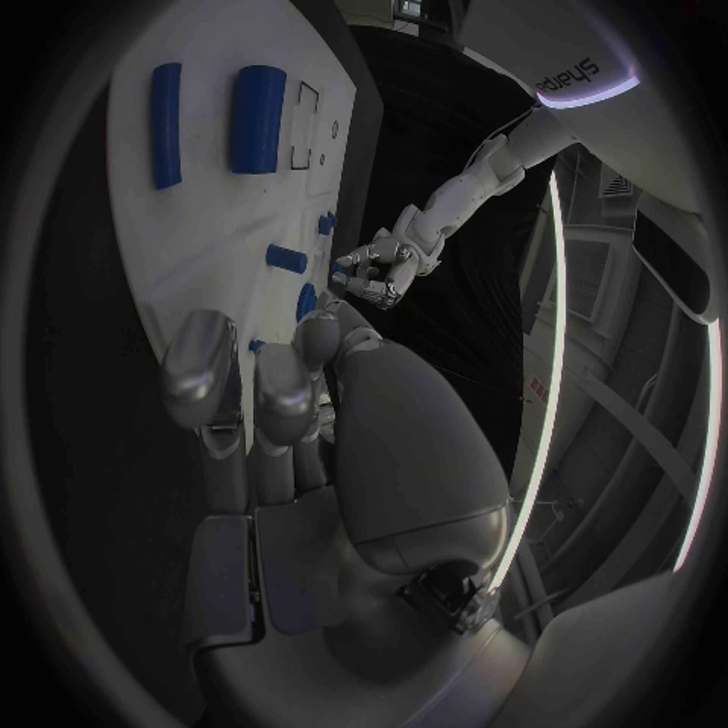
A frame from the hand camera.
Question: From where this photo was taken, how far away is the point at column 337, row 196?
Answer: 13.4 inches.

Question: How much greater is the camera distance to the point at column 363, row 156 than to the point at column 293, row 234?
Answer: 8.1 inches.

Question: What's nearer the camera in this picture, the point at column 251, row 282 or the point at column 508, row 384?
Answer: The point at column 251, row 282.

